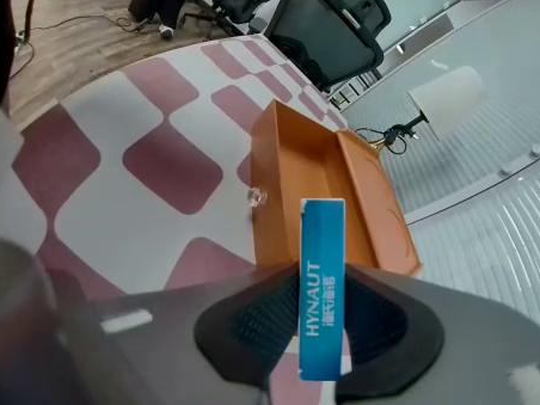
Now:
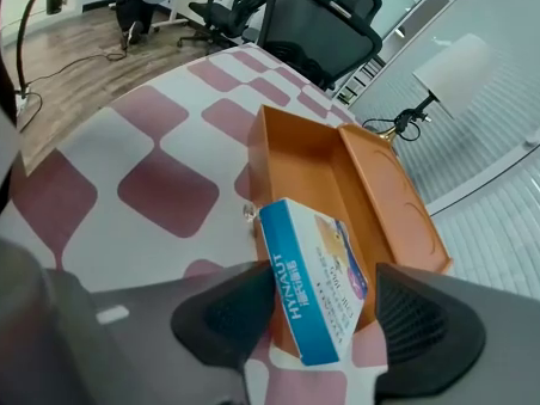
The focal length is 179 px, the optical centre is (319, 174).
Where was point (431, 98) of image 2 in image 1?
[422, 118]
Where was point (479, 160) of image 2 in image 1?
[456, 181]
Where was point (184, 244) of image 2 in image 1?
[186, 220]
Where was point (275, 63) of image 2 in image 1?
[281, 59]
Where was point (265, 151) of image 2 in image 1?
[275, 145]
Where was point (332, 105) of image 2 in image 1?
[328, 109]
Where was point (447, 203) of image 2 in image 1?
[421, 216]
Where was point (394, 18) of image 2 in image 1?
[398, 34]
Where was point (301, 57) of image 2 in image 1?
[303, 56]
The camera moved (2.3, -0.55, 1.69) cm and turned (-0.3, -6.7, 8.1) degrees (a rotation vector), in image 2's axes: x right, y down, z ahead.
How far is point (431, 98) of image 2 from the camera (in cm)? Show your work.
In image 1: (422, 118)
Lens distortion: too large to triangulate
Estimated depth: about 38.0 cm
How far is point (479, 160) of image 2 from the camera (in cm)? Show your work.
In image 1: (456, 181)
Lens distortion: too large to triangulate
Estimated depth: about 37.5 cm
